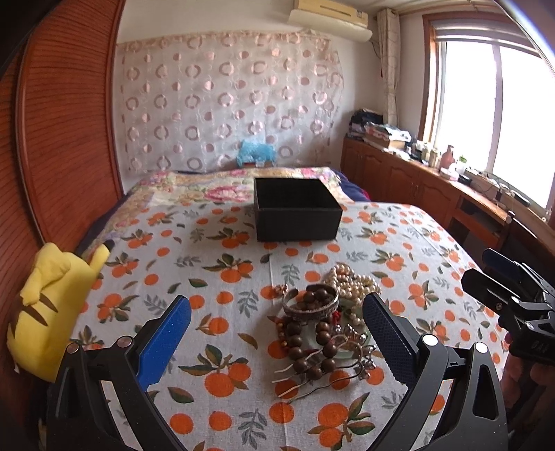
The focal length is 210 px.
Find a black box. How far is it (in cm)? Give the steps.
Pixel: (309, 217)
Opposite edges: (254, 209), (341, 209)
Span in pixels = 341 − 254 = 87 px
Real span ≈ 12.7 cm
Distance = focal length × real span ÷ span in pixels = 210 × 12.7 ÷ 87 = 30.7 cm
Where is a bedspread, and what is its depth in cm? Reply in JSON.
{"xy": [214, 393], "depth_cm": 14.3}
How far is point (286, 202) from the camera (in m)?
0.414
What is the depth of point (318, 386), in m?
0.155
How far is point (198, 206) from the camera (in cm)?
39.9
